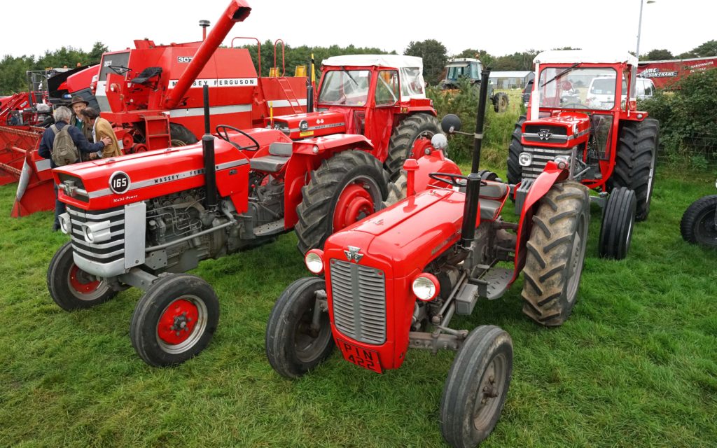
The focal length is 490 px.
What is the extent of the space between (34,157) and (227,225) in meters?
3.96

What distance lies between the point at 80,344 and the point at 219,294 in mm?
1214

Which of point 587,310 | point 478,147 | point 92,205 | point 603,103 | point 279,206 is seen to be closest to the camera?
point 478,147

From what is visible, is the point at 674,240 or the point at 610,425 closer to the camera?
the point at 610,425

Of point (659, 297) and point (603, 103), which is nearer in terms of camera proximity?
point (659, 297)

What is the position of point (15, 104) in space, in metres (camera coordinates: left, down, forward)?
(8.09, -2.81, 11.52)

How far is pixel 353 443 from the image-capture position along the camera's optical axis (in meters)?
2.72

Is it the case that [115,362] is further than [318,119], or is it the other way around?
[318,119]

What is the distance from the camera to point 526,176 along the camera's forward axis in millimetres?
6043

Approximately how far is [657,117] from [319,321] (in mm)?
8550

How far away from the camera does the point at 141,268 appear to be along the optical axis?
393cm

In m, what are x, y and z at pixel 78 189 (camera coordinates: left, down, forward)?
(2.00, -0.25, 3.48)

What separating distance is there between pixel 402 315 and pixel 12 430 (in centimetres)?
241

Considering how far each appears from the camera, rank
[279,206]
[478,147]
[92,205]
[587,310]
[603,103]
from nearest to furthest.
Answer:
[478,147], [92,205], [587,310], [279,206], [603,103]

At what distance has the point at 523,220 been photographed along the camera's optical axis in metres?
3.51

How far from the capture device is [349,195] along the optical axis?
479cm

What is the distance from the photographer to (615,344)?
3574 mm

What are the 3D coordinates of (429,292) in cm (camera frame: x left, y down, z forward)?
(-37, 35, 253)

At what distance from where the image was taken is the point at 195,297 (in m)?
3.56

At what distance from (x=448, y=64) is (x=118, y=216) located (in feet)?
69.3

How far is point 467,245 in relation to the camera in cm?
286

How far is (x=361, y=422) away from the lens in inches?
113

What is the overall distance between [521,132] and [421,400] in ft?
14.2
